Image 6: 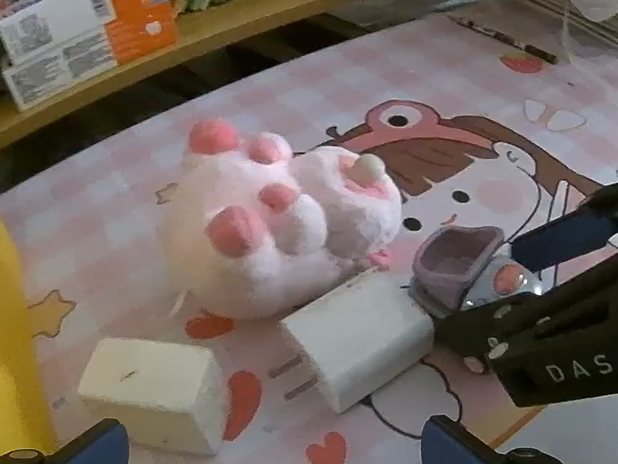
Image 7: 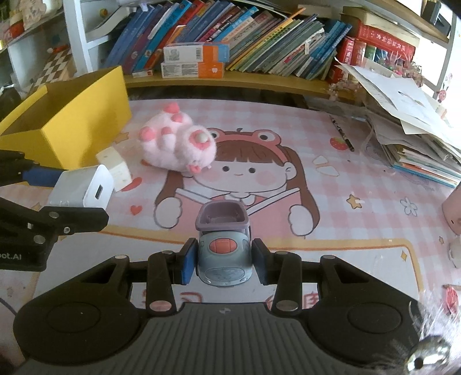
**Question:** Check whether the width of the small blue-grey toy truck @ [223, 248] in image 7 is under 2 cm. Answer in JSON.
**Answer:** {"value": false}

